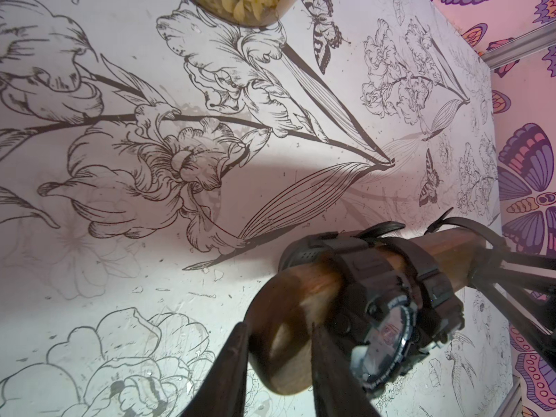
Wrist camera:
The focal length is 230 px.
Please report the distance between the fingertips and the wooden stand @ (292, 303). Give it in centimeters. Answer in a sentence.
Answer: The straight-line distance between the gripper tips and the wooden stand @ (292, 303) is 1.6 centimeters.
